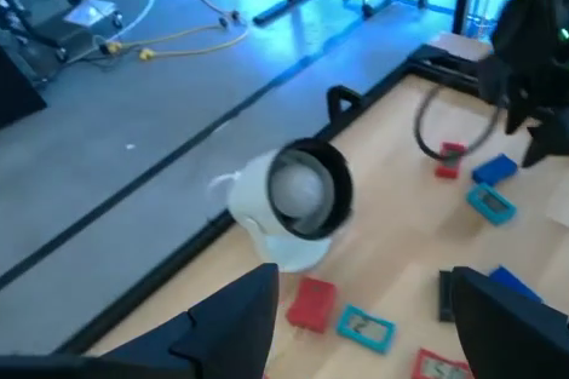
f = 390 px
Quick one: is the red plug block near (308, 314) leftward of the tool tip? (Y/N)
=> Y.
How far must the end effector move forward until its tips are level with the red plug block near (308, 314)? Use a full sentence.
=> The gripper's remaining advance to be level with the red plug block near (308, 314) is 11.7 inches.
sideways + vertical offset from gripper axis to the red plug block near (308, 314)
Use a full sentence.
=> In the gripper frame, pointing the fingers straight at the red plug block near (308, 314) calls for a shift of 1.3 inches to the left and 8.4 inches down.
